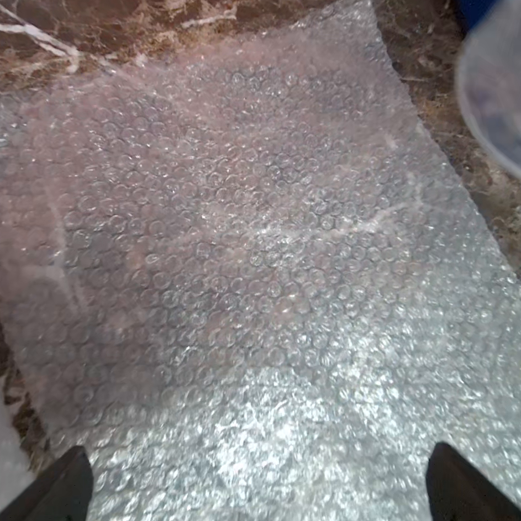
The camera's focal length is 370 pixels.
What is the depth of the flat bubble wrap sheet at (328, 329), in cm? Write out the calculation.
Physical span ≈ 30.9 cm
Edges: (47, 434), (508, 263)
Apparent span = sqrt((508 - 47)^2 + (434 - 263)^2) = 492 px
Distance from the camera = focal length * physical span / apparent span = 370 * 30.9 / 492 = 23.2 cm
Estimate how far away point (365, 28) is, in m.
0.304
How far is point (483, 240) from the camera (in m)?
0.275
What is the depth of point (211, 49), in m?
0.258
